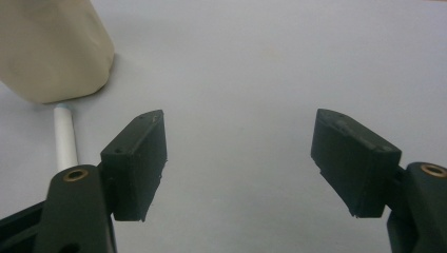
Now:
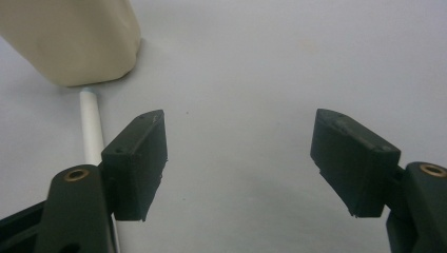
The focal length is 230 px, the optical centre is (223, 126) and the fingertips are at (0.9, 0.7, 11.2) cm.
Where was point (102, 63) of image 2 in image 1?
[75, 80]
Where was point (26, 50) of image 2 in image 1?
out of view
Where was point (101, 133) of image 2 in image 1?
[75, 149]
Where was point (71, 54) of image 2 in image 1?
[42, 72]
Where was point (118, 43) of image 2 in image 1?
[89, 60]
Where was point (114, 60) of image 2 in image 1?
[86, 76]
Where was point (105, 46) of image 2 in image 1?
[76, 64]
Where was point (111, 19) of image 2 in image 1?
[80, 38]
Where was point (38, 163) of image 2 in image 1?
[13, 180]
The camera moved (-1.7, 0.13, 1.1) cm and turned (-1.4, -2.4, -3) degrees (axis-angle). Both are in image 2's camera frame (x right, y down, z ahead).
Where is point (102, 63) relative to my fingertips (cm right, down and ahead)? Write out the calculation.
Match in image 1: (75, 80)
Lens distortion: small, but there's too little parallax to triangulate reliably
Depth by eye: about 18.7 cm
Right of the camera = (x - centre x) * depth / focal length = (102 - 223) * 18.7 / 230 = -9.8 cm
Down from the camera = (y - centre y) * depth / focal length = (63 - 126) * 18.7 / 230 = -5.1 cm
From the fingertips = (right, down, depth) - fingertips = (-9.8, -5.1, 18.7) - (0.9, 0.7, 11.2) = (-10.7, -5.8, 7.5) cm
Between the fingers? no
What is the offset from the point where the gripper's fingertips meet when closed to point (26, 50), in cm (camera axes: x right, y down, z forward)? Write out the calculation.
Match in image 1: out of view, so can't triangulate
Depth by eye: about 17.0 cm
Right of the camera: about -14.7 cm
Down from the camera: about -5.7 cm
From the fingertips = (right, down, depth) - fingertips = (-14.7, -5.7, 17.0) - (0.9, 0.7, 11.2) = (-15.6, -6.4, 5.8) cm
Between the fingers? no
